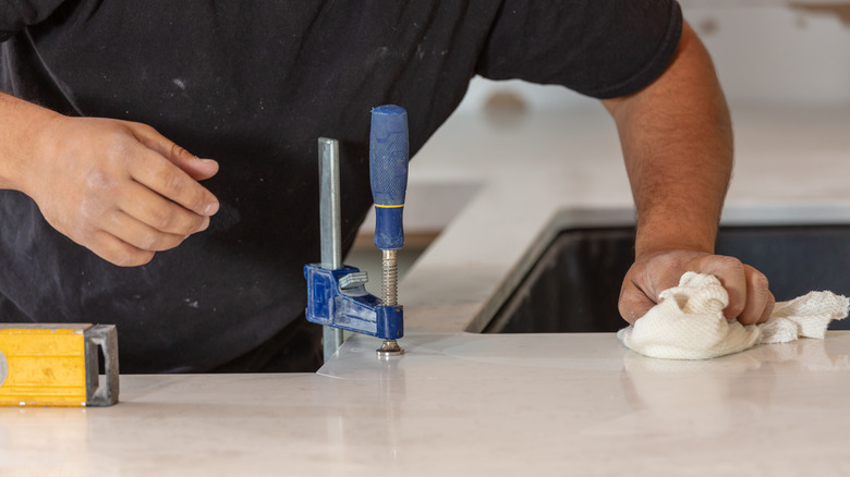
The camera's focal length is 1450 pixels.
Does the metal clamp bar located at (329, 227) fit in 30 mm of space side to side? yes
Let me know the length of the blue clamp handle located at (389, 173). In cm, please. approx. 10.9 cm
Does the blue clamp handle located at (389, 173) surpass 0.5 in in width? yes
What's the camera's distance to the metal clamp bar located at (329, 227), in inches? approx. 45.4 in
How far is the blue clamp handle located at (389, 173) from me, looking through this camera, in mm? approx. 1095 mm
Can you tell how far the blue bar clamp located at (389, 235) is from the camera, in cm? approx. 111.5 cm
